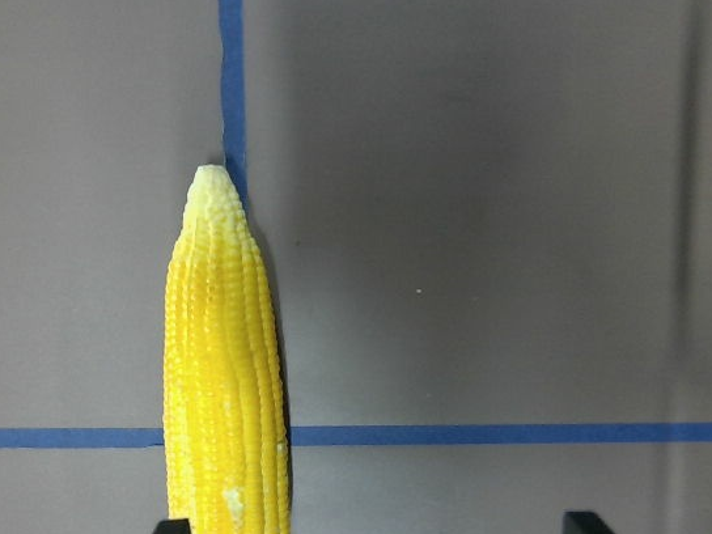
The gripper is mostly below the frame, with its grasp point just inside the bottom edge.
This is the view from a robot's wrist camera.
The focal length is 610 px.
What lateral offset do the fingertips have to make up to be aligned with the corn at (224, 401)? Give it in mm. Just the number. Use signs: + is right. -52
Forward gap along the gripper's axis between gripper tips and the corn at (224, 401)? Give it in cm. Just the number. 7.7
